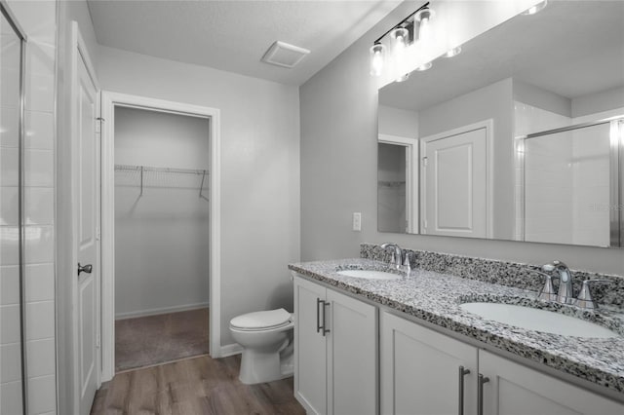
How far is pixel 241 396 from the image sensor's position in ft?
6.92

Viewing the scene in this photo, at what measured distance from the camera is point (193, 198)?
13.1 feet

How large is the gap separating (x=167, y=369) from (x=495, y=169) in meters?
2.55

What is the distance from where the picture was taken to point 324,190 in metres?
2.68

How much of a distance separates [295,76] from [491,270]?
2215mm

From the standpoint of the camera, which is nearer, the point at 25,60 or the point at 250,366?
the point at 25,60

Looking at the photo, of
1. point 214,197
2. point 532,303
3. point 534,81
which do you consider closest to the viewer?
point 532,303

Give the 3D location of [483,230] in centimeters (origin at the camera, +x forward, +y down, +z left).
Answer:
(148, 10, -77)

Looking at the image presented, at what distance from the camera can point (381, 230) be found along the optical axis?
209 cm

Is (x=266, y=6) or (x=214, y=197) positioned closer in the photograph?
(x=266, y=6)

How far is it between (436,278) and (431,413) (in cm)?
62

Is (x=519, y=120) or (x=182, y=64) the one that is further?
(x=182, y=64)

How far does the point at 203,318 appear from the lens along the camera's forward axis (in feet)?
12.0

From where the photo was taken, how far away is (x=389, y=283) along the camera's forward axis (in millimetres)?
1383

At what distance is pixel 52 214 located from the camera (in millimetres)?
1308

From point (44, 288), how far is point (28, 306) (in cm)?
7

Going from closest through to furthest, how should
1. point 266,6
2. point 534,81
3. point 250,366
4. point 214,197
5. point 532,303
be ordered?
point 532,303 < point 534,81 < point 266,6 < point 250,366 < point 214,197

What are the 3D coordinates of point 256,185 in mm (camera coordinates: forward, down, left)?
(2879, -192, 483)

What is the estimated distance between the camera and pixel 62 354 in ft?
4.62

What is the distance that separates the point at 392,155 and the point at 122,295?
10.8 feet

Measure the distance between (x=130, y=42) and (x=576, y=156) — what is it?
8.79 feet

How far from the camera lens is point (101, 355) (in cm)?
228

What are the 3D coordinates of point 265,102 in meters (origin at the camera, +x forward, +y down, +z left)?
(2.93, -0.94, 0.41)
